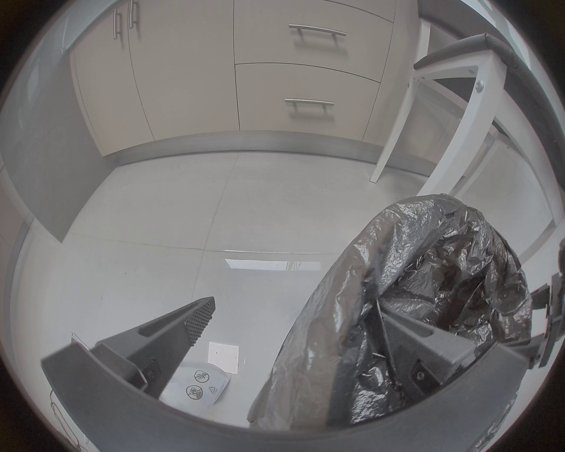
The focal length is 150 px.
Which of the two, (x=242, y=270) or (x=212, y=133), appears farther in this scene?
(x=212, y=133)

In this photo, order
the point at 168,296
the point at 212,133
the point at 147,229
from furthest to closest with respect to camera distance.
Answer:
the point at 212,133
the point at 147,229
the point at 168,296

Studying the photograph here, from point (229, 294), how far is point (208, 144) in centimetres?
60.2

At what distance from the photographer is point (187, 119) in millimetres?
420

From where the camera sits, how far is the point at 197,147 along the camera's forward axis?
571 mm

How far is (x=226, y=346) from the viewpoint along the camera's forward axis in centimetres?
21.4

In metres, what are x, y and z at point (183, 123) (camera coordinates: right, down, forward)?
(-0.362, -0.376, 0.431)

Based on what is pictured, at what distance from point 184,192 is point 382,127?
0.732m

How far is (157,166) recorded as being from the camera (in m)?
0.534

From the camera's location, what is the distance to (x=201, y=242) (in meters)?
0.336

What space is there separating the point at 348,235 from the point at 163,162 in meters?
0.797

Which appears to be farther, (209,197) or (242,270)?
(209,197)

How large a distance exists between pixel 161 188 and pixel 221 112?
1.105 feet

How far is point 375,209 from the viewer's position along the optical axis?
435mm

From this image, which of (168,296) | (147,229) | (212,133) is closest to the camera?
(168,296)

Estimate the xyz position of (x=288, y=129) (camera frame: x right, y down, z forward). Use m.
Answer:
(0.022, -0.343, 0.485)

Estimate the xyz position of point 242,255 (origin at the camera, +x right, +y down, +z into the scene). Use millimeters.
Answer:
(-87, 65, 324)

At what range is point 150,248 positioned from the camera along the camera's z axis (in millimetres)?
311

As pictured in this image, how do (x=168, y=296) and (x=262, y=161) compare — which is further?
(x=262, y=161)

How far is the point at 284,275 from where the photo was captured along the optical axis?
30.3 cm

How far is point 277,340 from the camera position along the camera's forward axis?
229mm

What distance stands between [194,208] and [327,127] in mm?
518

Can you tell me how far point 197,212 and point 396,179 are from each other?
2.527 feet
